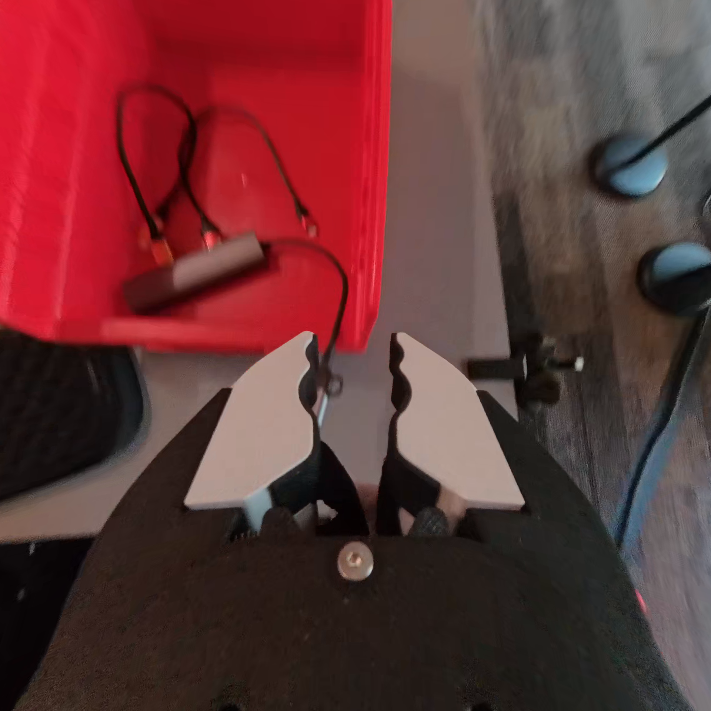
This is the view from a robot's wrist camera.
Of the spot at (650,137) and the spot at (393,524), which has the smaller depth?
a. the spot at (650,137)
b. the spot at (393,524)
b. the spot at (393,524)
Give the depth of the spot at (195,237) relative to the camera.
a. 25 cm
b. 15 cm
a. 25 cm
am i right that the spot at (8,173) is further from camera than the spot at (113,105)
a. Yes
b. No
b. No
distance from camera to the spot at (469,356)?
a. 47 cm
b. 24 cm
b. 24 cm
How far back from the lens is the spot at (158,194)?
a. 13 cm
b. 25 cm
b. 25 cm
